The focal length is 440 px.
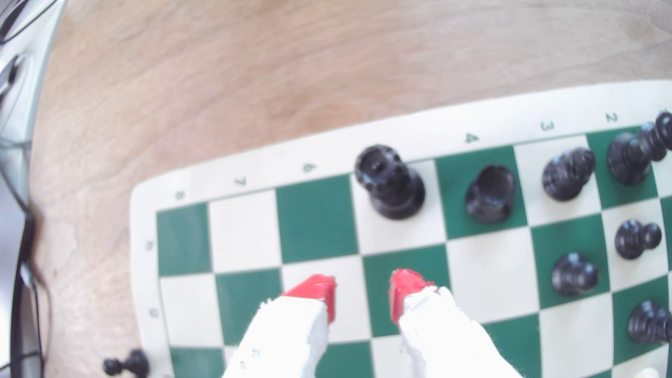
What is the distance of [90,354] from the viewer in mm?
219

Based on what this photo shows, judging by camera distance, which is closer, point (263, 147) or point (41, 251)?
point (263, 147)

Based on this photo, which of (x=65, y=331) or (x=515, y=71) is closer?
(x=515, y=71)

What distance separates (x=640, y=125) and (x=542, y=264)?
90mm

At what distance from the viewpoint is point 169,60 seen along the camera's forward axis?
240 mm

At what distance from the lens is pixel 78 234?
235 mm

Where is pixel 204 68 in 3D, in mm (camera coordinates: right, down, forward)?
(-87, -76, 230)

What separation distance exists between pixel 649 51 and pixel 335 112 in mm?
182

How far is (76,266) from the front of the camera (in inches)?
9.14

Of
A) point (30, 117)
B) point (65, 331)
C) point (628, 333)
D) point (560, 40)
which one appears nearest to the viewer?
point (628, 333)

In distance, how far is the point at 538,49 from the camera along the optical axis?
0.609ft

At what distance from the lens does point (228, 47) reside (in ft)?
0.75

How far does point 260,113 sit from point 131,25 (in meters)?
0.16

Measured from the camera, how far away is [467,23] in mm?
197

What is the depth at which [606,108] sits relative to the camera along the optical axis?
6.77 inches

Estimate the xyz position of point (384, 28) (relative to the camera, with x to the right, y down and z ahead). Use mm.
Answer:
(16, -87, 207)

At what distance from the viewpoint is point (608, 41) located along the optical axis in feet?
0.58

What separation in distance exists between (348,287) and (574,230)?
0.10m

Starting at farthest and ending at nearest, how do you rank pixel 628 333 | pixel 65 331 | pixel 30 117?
pixel 30 117 → pixel 65 331 → pixel 628 333

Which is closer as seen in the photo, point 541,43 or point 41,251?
point 541,43

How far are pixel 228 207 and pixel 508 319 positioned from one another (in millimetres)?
143

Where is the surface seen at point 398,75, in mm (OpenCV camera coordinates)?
(22, -59, 201)

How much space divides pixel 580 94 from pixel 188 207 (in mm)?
208
